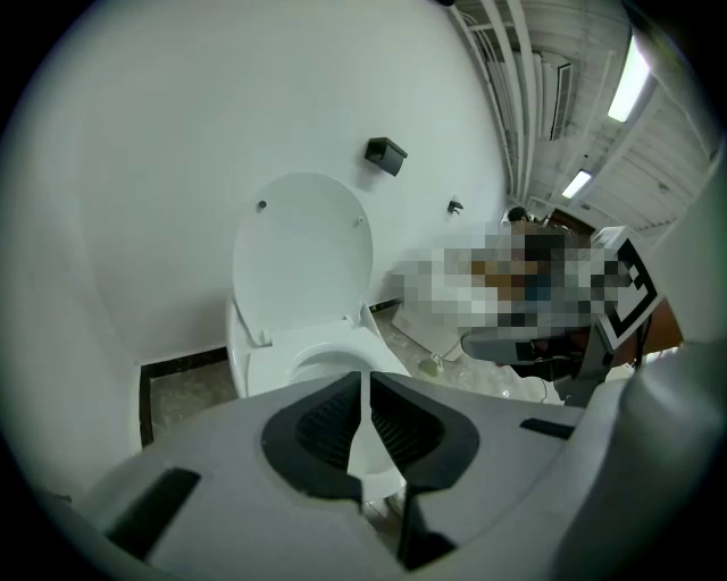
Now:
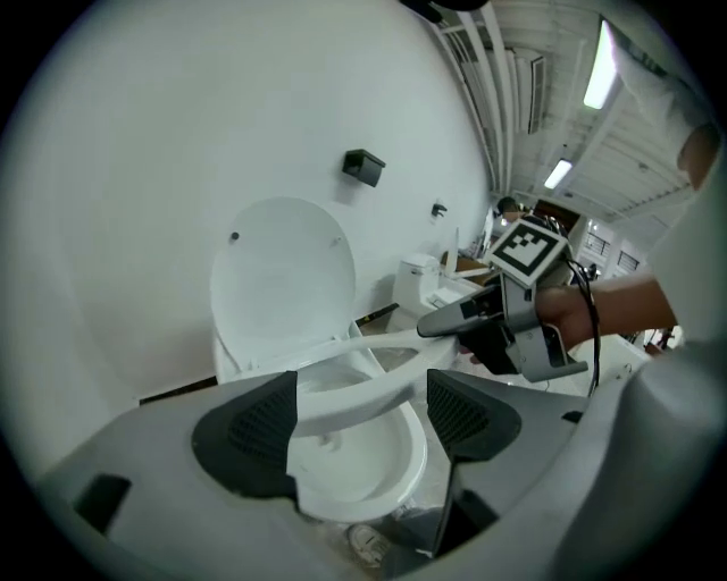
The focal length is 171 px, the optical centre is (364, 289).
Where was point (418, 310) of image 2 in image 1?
[429, 304]
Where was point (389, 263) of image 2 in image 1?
[402, 254]
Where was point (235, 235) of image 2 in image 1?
[263, 203]
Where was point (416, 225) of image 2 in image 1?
[431, 219]
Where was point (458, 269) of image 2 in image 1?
[471, 270]
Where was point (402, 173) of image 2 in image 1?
[422, 165]
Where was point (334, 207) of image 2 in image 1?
[355, 191]
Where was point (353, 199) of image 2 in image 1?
[373, 186]
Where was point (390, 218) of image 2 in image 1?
[407, 210]
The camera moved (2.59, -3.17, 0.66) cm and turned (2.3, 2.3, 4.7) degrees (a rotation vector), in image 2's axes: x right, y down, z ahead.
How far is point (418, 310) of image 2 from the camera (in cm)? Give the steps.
Same point in image 1: (429, 304)
Lens distortion: small
Corrected for the turn = (429, 304) rotated by (-2.3, -2.3, -4.7) degrees = (423, 306)
Parallax in x = 423 - 418 = 5 px, too small to triangulate
Depth: about 109.1 cm
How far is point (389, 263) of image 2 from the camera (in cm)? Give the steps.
Same point in image 1: (402, 254)
Lens distortion: small
Corrected for the turn = (402, 254) rotated by (-2.3, -2.3, -4.7) degrees = (392, 259)
Parallax in y = 259 - 263 = -4 px, too small to triangulate
Depth: about 130.2 cm
